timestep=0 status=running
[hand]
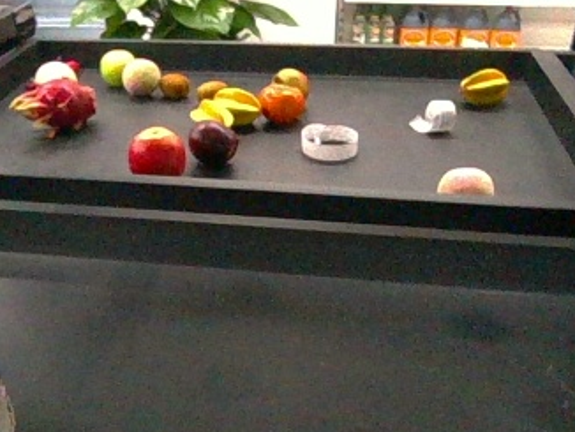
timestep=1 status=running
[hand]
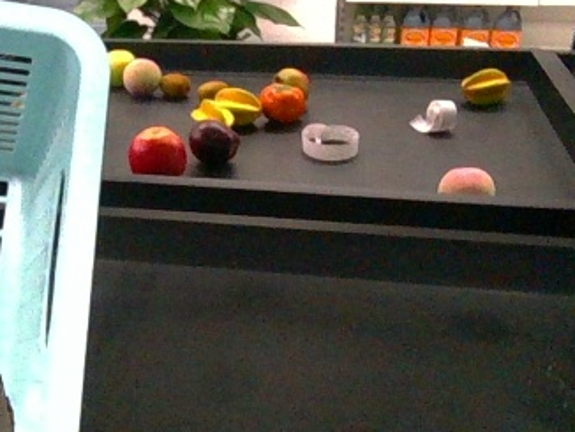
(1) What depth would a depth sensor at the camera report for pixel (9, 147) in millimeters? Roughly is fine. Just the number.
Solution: 509
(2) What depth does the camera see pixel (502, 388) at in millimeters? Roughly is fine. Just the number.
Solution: 738
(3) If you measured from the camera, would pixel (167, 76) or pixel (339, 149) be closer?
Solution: pixel (339, 149)
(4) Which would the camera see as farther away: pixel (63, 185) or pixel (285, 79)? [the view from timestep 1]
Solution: pixel (285, 79)
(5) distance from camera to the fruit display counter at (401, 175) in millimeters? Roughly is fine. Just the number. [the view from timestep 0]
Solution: 1153
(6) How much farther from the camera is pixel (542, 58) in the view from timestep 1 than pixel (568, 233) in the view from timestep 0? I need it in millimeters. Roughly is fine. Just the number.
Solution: 538
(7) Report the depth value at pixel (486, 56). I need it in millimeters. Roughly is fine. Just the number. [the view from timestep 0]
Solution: 1535
